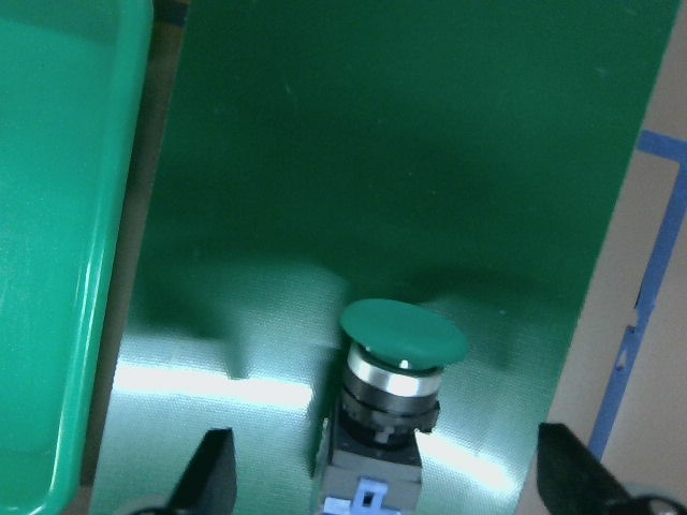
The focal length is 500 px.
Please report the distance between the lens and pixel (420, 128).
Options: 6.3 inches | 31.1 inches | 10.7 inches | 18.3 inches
6.3 inches
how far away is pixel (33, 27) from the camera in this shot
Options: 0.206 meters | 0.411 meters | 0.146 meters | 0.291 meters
0.206 meters
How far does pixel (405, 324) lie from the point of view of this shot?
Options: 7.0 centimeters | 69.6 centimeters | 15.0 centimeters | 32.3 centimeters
15.0 centimeters
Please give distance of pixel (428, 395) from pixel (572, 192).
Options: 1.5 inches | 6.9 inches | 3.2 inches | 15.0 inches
3.2 inches
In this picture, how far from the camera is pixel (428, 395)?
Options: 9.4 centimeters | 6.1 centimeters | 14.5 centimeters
14.5 centimeters
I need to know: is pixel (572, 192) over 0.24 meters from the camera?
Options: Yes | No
No
